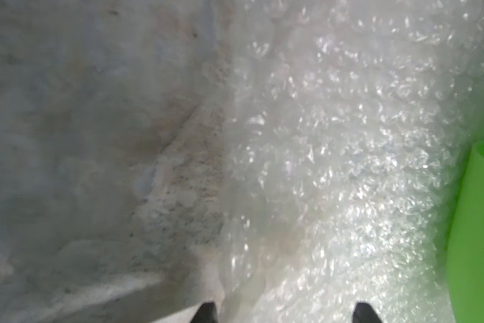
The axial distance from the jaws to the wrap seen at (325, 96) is 35 mm.
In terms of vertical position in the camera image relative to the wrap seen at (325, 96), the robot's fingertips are further down.
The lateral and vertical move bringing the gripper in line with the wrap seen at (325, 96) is 14 mm right and 53 mm up.
